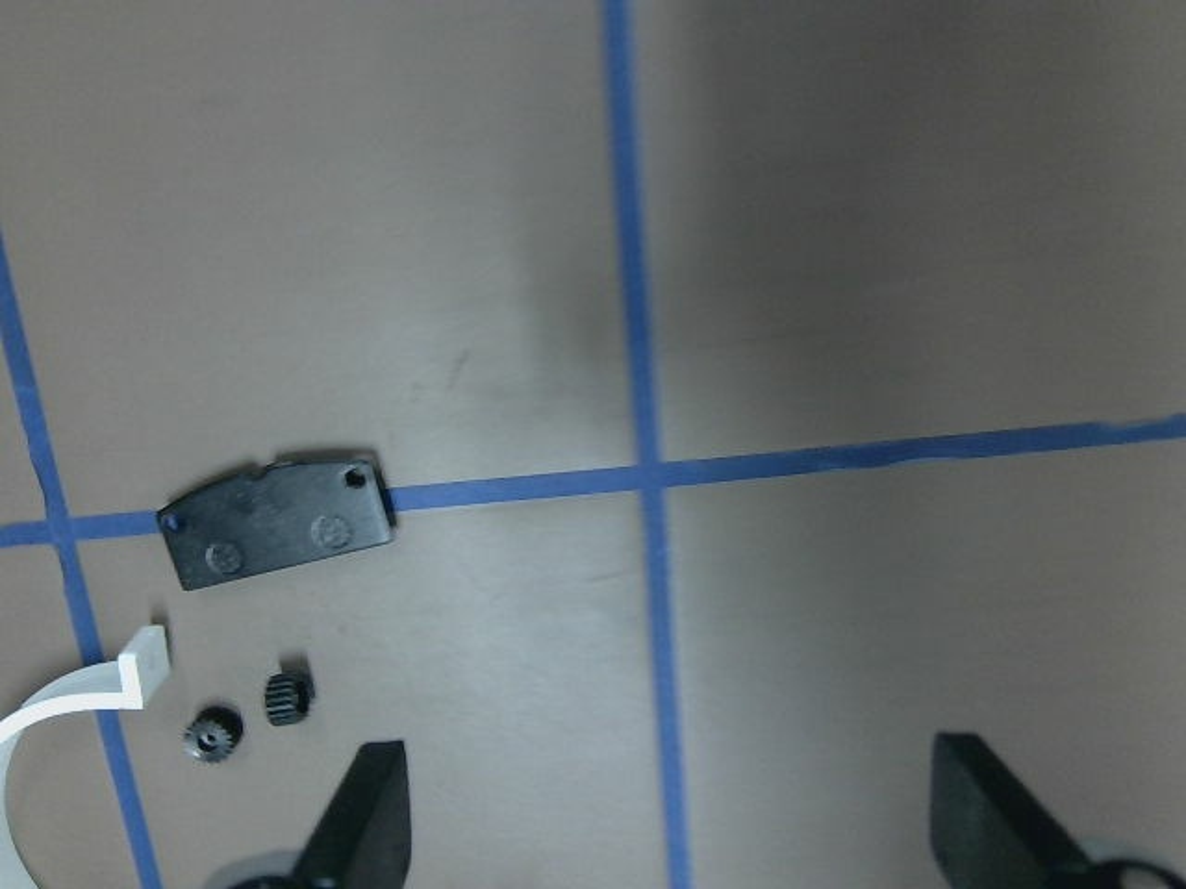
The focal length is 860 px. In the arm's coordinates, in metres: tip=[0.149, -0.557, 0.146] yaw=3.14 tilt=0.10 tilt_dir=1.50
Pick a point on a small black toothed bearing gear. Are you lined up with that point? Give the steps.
Small black toothed bearing gear: at (290, 689)
Going straight down, the gripper lands at: (634, 493)
Gap right in the image ≈ -0.142 m
Gap up in the image ≈ -0.076 m
Image right, in the arm's axes = (cos(yaw), sin(yaw)) = (cos(3.14), sin(3.14)) = (-1.000, 0.002)
Image up, in the arm's axes = (-sin(yaw), cos(yaw)) = (-0.002, -1.000)
Move = gap right × image right + gap up × image up = -0.142 × (-1.000, 0.002) + (-0.076) × (-0.002, -1.000) = (0.142, 0.076) m
Target = tip + move = (0.149, -0.557) + (0.142, 0.076) = (0.291, -0.481) m
Length of the move = √(0.142² + 0.076²) = 0.161 m
Lined up (within 0.02 m)? 0.161 ≥ 0.02, so no
